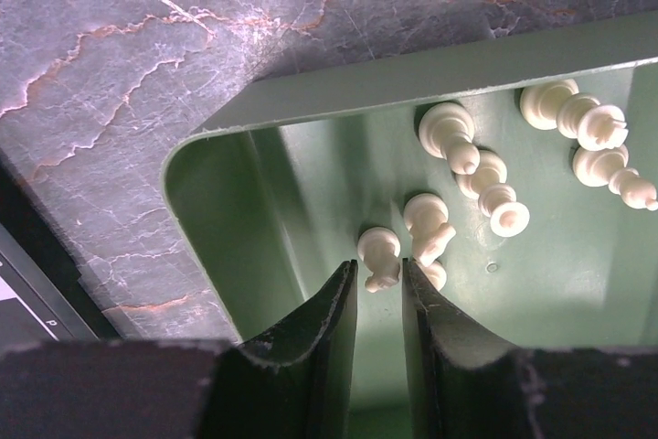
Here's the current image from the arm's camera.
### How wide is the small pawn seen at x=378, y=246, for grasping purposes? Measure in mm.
15

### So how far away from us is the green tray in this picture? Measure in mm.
150

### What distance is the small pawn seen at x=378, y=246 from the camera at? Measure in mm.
160

